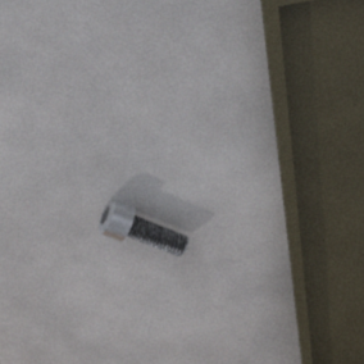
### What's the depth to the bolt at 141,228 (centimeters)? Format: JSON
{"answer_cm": 27.3}

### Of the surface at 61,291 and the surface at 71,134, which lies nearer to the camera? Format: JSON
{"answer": "surface at 71,134"}

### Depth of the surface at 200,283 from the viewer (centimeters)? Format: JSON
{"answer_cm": 31.0}

